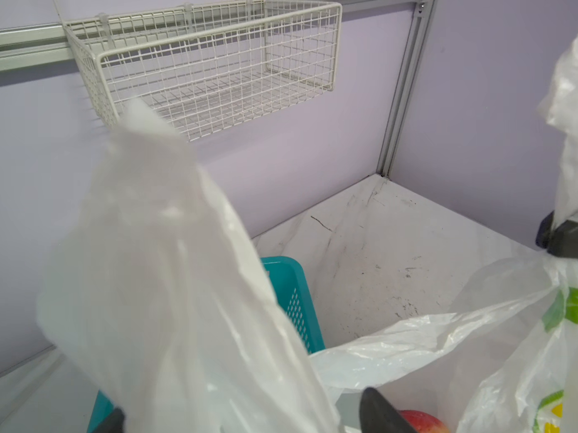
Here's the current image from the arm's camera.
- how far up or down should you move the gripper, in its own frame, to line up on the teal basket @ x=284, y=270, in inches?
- Down by 5.7 inches.
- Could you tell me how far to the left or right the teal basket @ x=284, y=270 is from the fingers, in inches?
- Right by 1.9 inches.
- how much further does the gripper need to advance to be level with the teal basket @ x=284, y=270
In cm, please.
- 31.8 centimeters.
